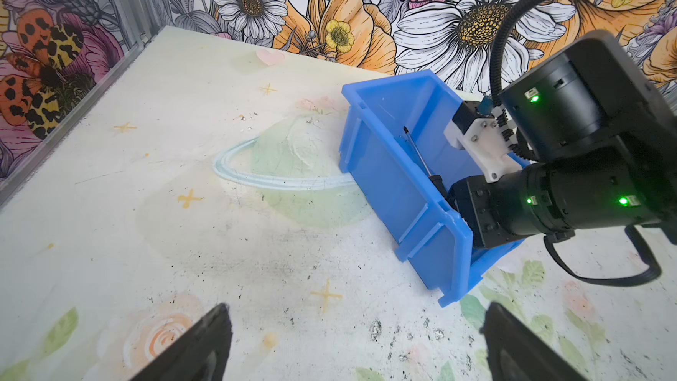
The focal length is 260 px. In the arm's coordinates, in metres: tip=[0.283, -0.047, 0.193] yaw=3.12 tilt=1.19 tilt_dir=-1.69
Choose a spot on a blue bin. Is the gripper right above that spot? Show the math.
Blue bin: at (412, 100)
Spot straight below the gripper: (310, 377)
Error right in the image ≈ 0.109 m
Error up in the image ≈ 0.311 m
Image right, in the arm's axes = (cos(yaw), sin(yaw)) = (cos(3.12), sin(3.12)) = (-1.000, 0.022)
Image up, in the arm's axes = (-sin(yaw), cos(yaw)) = (-0.022, -1.000)
Move = error right × image right + error up × image up = 0.109 × (-1.000, 0.022) + 0.311 × (-0.022, -1.000) = (-0.116, -0.309) m
Target = tip + move = (0.283, -0.047) + (-0.116, -0.309) = (0.167, -0.356) m
Distance to move = √((-0.116)² + (-0.309)²) = 0.330 m
Lined up (within 0.02 m)? 0.330 ≥ 0.02, so no
